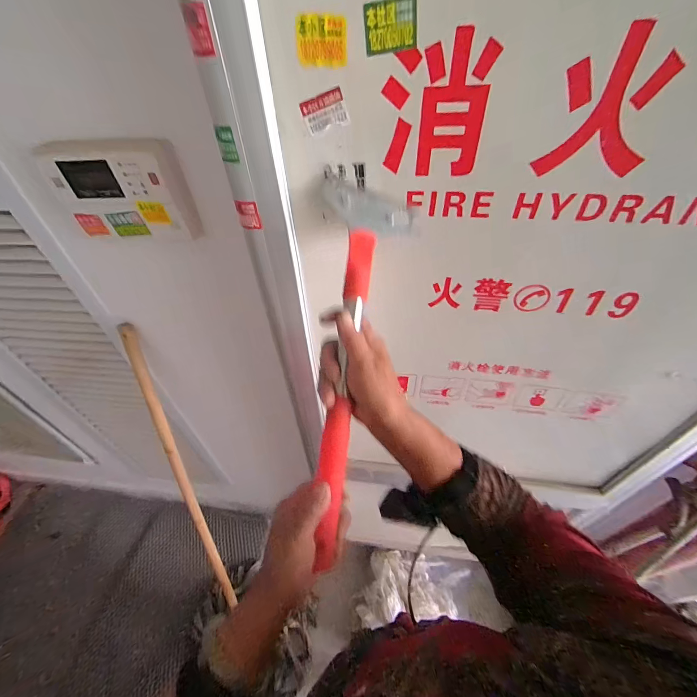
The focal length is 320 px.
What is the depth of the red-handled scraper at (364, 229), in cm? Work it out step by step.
Opposite edges: (334, 173), (327, 569)
Actual span: about 41.0 cm
Span in the image = sqrt((334 - 327)^2 + (569 - 173)^2) = 396 px
Depth = focal length * actual span / span in the image = 320 * 41.0 / 396 = 33.1 cm
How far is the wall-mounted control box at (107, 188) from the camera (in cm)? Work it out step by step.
Opposite edges: (34, 149), (203, 234)
Actual span: about 26.4 cm
Span in the image = sqrt((203 - 34)^2 + (234 - 149)^2) = 189 px
Depth = focal length * actual span / span in the image = 320 * 26.4 / 189 = 44.7 cm
